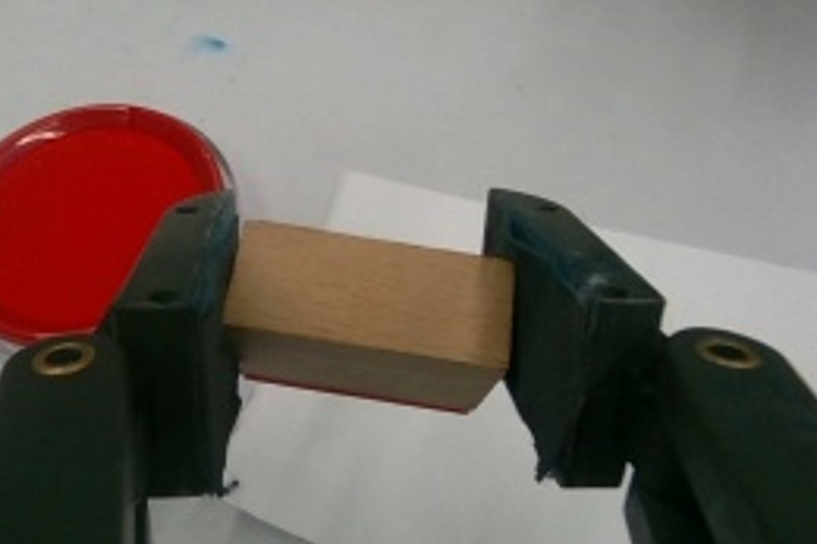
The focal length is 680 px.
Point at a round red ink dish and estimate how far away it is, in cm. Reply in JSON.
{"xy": [61, 202], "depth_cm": 18.2}
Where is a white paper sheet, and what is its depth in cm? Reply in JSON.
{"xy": [397, 485], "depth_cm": 15.3}
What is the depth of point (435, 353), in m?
0.09
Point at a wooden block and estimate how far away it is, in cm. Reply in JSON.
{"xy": [366, 316], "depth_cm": 8.9}
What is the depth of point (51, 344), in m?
0.07
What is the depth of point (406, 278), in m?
0.09
